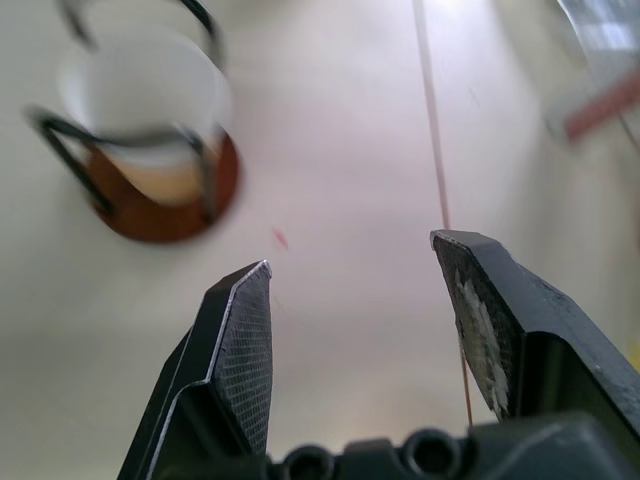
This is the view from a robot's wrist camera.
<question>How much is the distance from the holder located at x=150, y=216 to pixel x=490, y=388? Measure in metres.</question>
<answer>0.230 m</answer>
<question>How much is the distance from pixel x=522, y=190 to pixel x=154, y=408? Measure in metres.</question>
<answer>0.374 m</answer>
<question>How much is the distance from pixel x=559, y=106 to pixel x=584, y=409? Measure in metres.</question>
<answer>0.421 m</answer>
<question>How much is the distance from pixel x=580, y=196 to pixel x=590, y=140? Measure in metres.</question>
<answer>0.066 m</answer>
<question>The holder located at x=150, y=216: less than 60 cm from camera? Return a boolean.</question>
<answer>True</answer>
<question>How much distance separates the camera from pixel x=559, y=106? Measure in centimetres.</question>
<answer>39.2 cm</answer>
